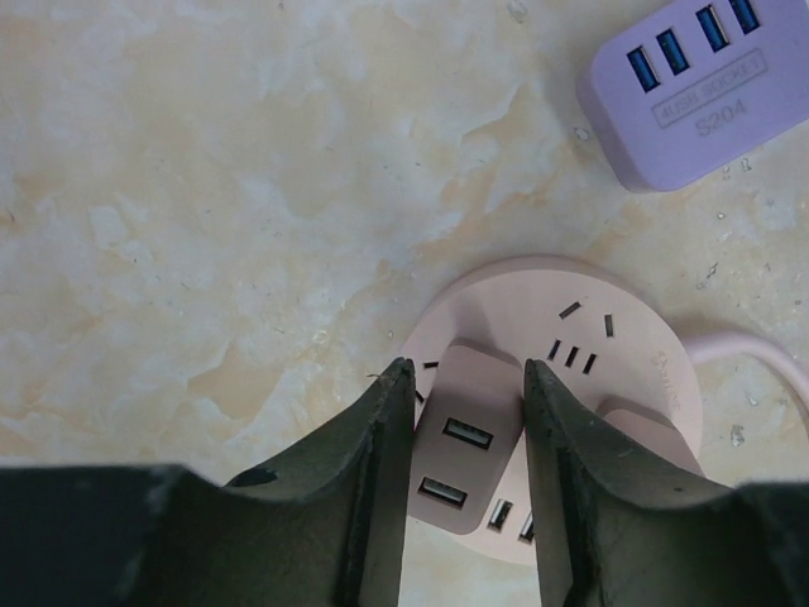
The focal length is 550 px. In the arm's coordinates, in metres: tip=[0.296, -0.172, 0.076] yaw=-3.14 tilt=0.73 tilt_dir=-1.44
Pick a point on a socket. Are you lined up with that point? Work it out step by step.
Socket: pixel (541, 309)
Spot straight below the gripper: (470, 374)
Offset right in the image ≈ 0.020 m
Offset up in the image ≈ 0.013 m
Image right, in the arm's axes = (cos(yaw), sin(yaw)) = (cos(-3.14), sin(-3.14)) = (-1.000, -0.002)
Image up, in the arm's axes = (-sin(yaw), cos(yaw)) = (0.002, -1.000)
Move = offset right · image right + offset up · image up = 0.020 · (-1.000, -0.002) + 0.013 · (0.002, -1.000) = (-0.020, -0.013) m
Target = tip + move = (0.296, -0.172) + (-0.020, -0.013) = (0.276, -0.185) m
Distance to move = √((-0.020)² + (-0.013)²) = 0.024 m
Lined up (within 0.02 m)? 0.024 ≥ 0.02, so no
